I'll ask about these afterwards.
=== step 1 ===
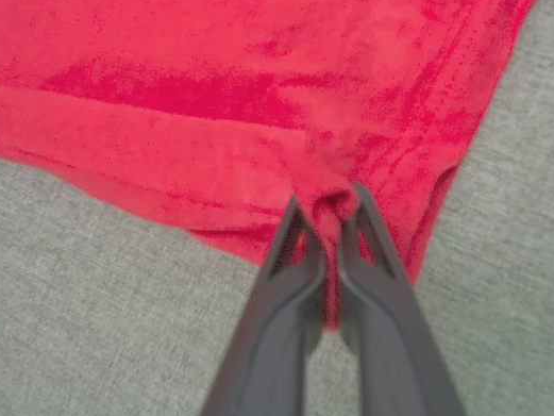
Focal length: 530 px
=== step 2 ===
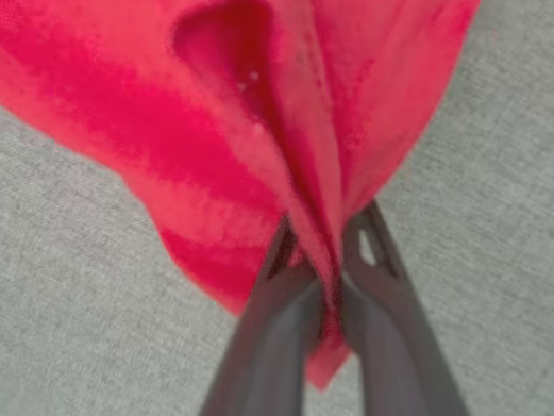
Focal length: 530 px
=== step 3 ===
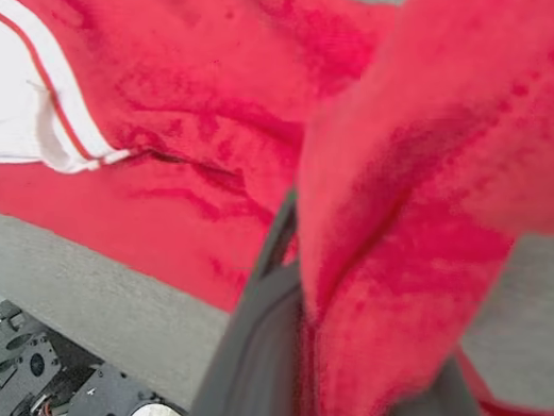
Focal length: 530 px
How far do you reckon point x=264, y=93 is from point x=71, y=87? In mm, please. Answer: About 105 millimeters
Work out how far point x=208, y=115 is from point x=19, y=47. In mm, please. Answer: About 115 millimeters
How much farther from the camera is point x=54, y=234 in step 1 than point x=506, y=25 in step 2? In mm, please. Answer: 27 millimeters
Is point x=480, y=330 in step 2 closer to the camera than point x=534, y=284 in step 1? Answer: No
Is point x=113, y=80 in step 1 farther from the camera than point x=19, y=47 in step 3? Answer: No
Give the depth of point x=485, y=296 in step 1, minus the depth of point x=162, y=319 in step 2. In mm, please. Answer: -37 millimeters
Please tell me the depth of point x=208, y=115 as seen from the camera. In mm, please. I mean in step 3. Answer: About 223 millimeters
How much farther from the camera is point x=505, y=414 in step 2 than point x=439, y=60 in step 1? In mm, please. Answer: 22 millimeters
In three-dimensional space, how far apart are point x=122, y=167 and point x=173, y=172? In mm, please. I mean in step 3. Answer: About 31 millimeters
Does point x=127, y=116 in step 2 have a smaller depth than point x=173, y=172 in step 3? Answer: Yes
